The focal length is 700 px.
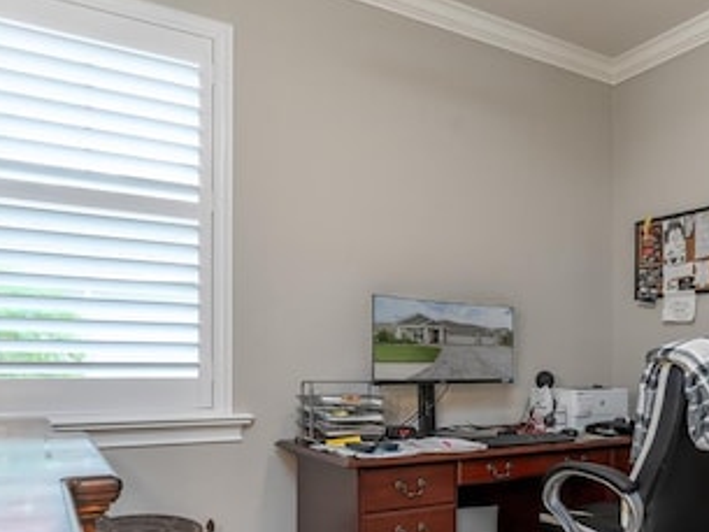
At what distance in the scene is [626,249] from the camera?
12.5ft

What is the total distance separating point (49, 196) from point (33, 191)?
0.05 m

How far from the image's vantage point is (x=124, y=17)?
3.02m

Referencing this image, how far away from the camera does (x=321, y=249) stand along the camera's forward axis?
323 centimetres

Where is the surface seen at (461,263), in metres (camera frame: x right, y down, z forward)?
(0.55, -0.01, 3.51)

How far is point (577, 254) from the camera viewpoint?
12.6 feet

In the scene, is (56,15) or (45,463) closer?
(45,463)

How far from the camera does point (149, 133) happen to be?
302 centimetres

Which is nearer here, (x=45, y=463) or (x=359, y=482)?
(x=45, y=463)

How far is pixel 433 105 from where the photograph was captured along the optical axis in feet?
11.6

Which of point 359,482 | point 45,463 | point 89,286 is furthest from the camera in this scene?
point 89,286

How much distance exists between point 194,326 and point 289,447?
24.3 inches

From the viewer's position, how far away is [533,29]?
12.2 ft

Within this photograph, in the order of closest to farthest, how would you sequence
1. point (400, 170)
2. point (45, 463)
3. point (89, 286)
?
point (45, 463), point (89, 286), point (400, 170)

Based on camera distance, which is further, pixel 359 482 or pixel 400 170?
pixel 400 170

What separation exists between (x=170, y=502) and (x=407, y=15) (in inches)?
95.7

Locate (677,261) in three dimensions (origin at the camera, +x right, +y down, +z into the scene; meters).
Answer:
(1.68, -0.04, 3.41)

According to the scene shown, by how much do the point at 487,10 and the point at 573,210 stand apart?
1120 mm

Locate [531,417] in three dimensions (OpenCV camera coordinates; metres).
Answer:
(0.89, 0.76, 3.37)

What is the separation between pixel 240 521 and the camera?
2.95 m

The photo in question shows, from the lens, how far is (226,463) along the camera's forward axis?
2955mm

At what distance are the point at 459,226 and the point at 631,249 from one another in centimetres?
106

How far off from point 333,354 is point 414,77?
4.57 ft
